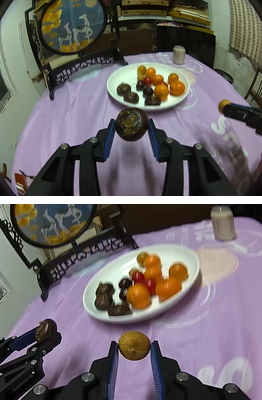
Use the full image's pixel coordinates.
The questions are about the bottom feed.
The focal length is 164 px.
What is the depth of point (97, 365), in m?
0.093
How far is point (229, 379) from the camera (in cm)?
15.1
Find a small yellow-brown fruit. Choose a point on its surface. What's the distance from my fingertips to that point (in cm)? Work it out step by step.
Where the fingertips would meet: at (137, 350), depth ≈ 12.9 cm
Small yellow-brown fruit: at (134, 345), depth ≈ 12.2 cm
Ahead = object depth - fingertip depth = 12.2 - 12.9 = -0.7 cm
Right of the fingertips ≈ -0.2 cm
Down from the fingertips ≈ -0.6 cm
Total distance = sqrt(ahead^2 + right^2 + down^2) = sqrt((-0.7)^2 + (-0.2)^2 + (-0.6)^2) = 0.9 cm
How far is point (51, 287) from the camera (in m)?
0.600
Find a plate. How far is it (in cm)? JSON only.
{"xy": [187, 256], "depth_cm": 33.4}
